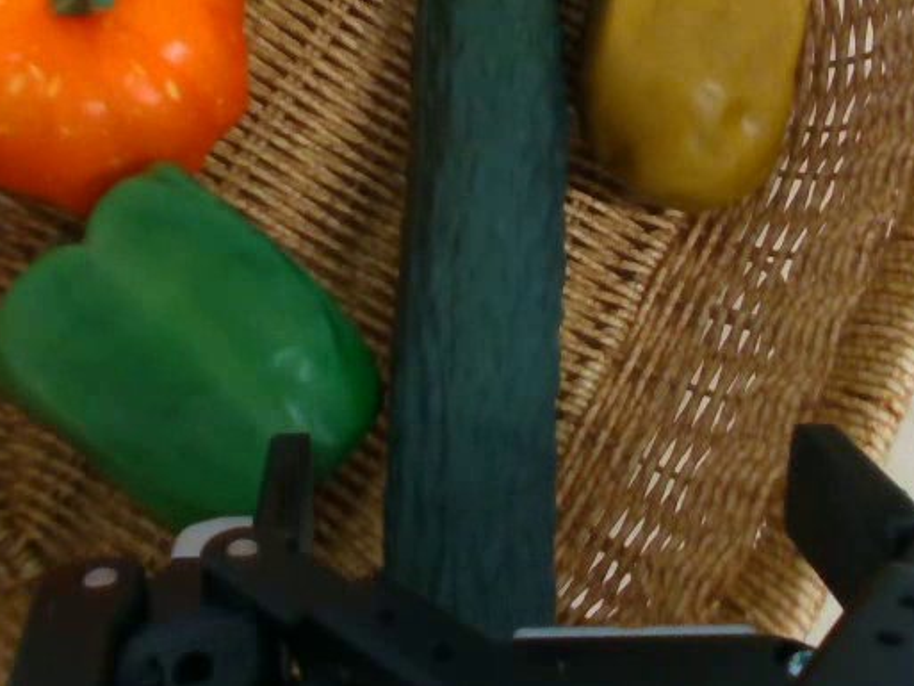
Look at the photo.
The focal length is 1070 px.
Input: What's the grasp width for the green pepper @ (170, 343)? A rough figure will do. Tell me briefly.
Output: Just about 7 centimetres.
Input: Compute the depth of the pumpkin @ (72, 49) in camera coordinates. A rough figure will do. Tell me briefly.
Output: 24 centimetres from the camera.
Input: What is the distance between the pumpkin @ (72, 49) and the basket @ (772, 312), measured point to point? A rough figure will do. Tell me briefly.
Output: Just about 18 centimetres.
